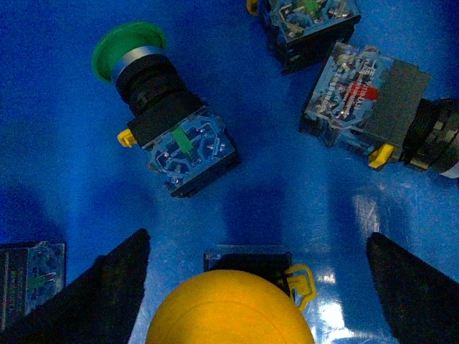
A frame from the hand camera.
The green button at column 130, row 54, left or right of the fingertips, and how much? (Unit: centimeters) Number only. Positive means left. +5.0
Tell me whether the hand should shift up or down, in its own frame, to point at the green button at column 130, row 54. up
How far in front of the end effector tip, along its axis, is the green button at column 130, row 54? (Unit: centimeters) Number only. 5.2
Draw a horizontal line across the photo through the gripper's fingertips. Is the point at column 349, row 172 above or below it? above
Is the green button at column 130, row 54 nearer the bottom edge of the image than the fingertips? no
